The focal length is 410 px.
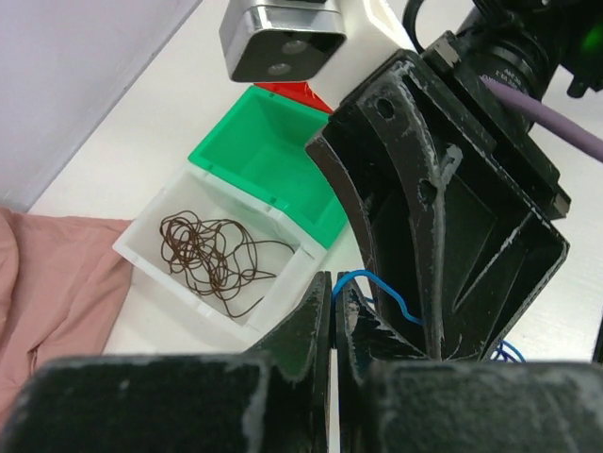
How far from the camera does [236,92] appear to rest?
23.90 inches

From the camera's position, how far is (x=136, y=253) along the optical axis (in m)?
0.42

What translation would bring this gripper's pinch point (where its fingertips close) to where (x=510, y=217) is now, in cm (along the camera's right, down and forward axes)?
(7.0, -2.3, 0.5)

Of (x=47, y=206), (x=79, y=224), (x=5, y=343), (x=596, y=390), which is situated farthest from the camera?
(x=47, y=206)

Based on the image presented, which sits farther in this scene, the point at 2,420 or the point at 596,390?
the point at 2,420

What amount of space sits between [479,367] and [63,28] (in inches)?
28.11

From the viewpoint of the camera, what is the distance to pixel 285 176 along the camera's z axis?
0.51m

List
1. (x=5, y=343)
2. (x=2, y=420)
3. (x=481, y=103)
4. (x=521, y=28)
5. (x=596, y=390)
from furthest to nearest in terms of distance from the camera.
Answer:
(x=5, y=343) > (x=2, y=420) > (x=521, y=28) > (x=481, y=103) > (x=596, y=390)

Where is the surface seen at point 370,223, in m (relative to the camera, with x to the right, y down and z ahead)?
(0.031, -0.001, 0.178)

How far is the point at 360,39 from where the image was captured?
0.508 feet

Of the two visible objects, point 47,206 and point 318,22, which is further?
point 47,206

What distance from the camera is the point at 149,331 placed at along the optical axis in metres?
0.47

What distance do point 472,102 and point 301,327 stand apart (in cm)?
10.5

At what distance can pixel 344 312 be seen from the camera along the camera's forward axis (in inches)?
3.97

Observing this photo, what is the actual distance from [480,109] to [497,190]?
0.03 metres

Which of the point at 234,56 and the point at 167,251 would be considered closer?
the point at 234,56

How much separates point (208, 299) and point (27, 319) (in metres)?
0.21

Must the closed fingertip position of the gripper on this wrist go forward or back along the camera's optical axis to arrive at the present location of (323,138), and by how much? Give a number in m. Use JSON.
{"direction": "forward", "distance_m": 0.031}

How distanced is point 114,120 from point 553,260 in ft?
2.13

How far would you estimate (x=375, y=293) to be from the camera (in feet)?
0.59

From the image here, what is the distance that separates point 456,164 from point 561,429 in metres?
0.13

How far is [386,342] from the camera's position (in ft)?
0.27

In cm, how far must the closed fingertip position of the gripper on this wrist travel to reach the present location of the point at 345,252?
30.2

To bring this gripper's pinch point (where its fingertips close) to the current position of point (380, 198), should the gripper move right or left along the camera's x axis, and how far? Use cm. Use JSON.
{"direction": "right", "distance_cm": 2.3}

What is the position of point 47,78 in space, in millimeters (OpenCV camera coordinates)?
(-349, -204, 596)

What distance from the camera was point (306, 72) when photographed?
0.17 meters

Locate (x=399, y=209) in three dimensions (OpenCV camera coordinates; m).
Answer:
(0.045, -0.008, 0.184)
